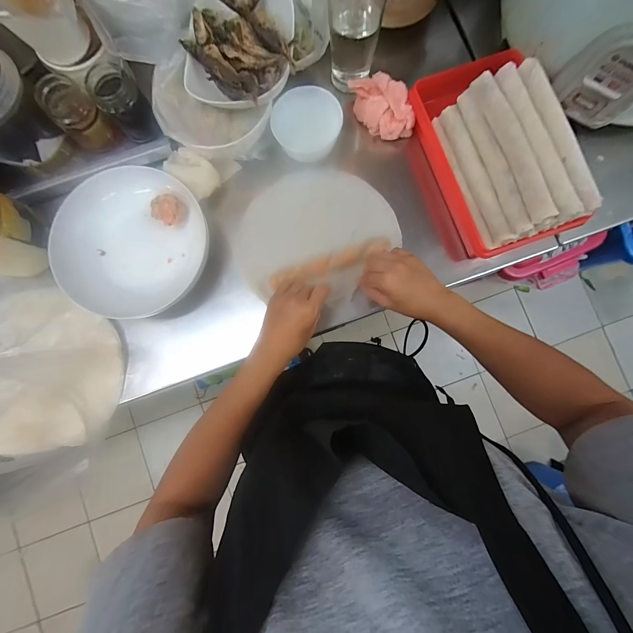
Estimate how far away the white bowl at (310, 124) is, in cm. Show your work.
Endpoints: (307, 85), (307, 162)
Real span ≈ 11.8 cm
Span in the image = 162 − 85 = 77 px
Focal length ≈ 290 px
Distance from the camera = focal length × real span / span in the image = 290 × 11.8 / 77 = 44.4 cm
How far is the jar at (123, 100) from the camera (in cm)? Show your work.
Endpoints: (99, 62), (145, 142)
Real span ≈ 14.3 cm
Span in the image = √((145 − 99)² + (142 − 62)²) = 92 px
Distance from the camera = focal length × real span / span in the image = 290 × 14.3 / 92 = 45.1 cm
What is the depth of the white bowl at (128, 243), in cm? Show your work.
Endpoints: (47, 242), (209, 242)
Real span ≈ 24.4 cm
Span in the image = 209 − 47 = 162 px
Distance from the camera = focal length × real span / span in the image = 290 × 24.4 / 162 = 43.7 cm
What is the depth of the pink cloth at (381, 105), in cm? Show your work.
Endpoints: (376, 72), (395, 140)
Real span ≈ 11.1 cm
Span in the image = √((395 − 376)² + (140 − 72)²) = 71 px
Distance from the camera = focal length × real span / span in the image = 290 × 11.1 / 71 = 45.3 cm
